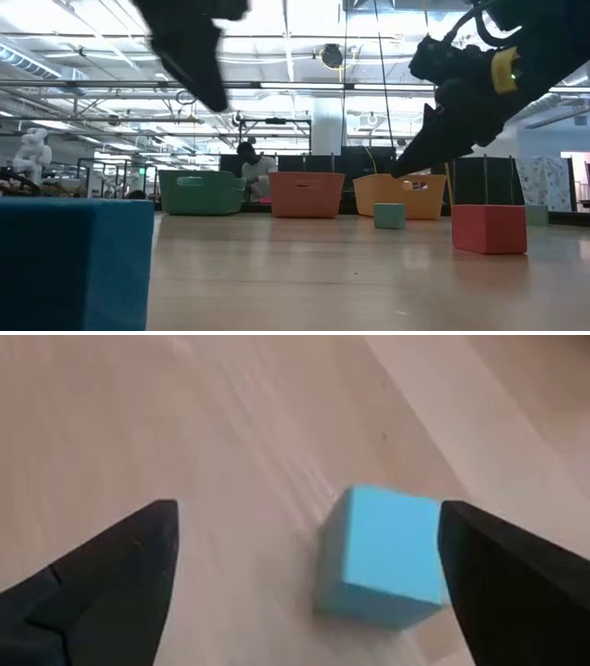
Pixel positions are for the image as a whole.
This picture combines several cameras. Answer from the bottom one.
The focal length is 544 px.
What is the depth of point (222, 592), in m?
0.163
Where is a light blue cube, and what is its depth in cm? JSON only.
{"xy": [385, 555], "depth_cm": 14.7}
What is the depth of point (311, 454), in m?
0.194
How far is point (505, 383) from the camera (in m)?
0.229
